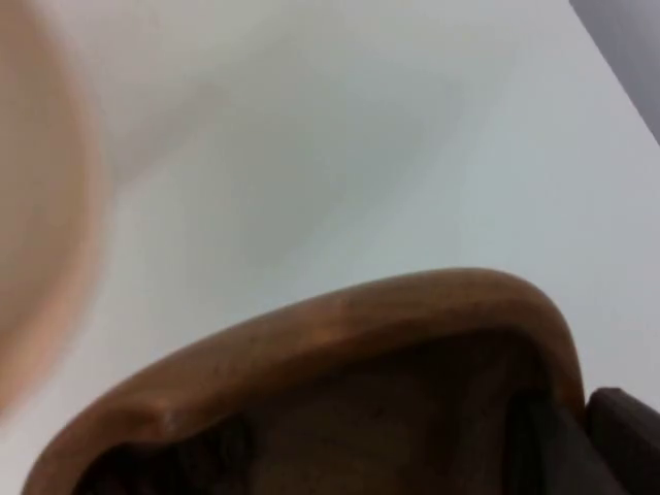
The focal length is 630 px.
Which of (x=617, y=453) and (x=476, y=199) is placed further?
(x=476, y=199)

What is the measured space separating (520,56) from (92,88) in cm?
25.7

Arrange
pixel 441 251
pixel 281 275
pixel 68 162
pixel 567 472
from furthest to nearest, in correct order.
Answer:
pixel 441 251 > pixel 281 275 > pixel 68 162 > pixel 567 472

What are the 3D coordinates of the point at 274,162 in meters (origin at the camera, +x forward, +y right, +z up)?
(0.336, -0.029, 0.055)

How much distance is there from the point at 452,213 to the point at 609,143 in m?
0.135

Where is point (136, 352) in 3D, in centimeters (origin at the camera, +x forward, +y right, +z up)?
(30.8, -9.4, -4.2)

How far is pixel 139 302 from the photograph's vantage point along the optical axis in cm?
30.8

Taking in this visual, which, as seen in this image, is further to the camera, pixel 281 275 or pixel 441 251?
pixel 441 251

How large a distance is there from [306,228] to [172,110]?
9.1 centimetres

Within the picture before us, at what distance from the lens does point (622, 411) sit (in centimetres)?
10.6

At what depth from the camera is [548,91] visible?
16.05 inches

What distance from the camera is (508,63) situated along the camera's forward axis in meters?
0.396

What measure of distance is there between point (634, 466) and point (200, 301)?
246 mm

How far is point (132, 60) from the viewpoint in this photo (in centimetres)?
30.8

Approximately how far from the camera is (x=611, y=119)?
0.429m

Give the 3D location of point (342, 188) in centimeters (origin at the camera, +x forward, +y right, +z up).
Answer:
(35.1, 0.8, 4.3)

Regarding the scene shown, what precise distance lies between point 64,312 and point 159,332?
0.145ft

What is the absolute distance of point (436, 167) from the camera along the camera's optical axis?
0.375 metres

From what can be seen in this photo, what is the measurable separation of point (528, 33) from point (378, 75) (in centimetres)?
11.3

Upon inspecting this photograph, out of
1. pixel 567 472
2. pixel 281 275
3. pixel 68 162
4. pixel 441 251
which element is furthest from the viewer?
pixel 441 251

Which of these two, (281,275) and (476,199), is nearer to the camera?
(281,275)

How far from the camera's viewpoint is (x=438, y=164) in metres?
0.375

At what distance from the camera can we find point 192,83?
1.047 feet
